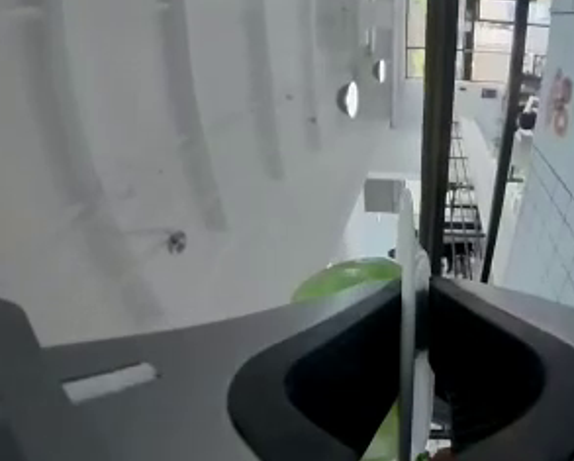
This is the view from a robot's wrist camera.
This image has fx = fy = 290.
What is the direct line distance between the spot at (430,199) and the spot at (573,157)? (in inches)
approx. 17.9 in

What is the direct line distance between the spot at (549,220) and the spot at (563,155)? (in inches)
approx. 5.5 in

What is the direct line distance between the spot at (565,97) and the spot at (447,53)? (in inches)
approx. 11.9 in

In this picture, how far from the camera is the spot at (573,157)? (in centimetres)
approx. 31.3 cm

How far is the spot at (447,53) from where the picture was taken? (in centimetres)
approx. 51.9 cm

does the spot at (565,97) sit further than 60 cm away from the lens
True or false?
false

